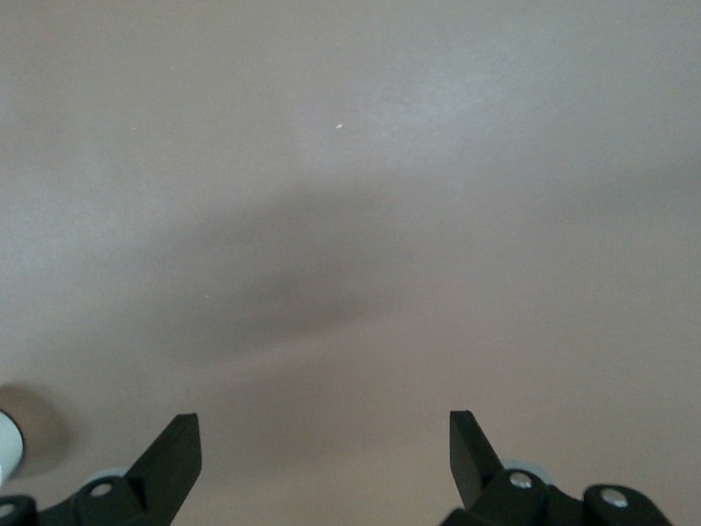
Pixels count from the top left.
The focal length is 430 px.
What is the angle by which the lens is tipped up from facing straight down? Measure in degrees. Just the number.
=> 13
